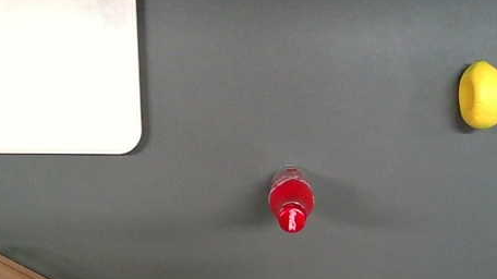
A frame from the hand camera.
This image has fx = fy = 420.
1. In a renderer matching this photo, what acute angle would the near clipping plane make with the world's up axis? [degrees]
83°
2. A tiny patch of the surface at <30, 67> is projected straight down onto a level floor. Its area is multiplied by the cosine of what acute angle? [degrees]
1°
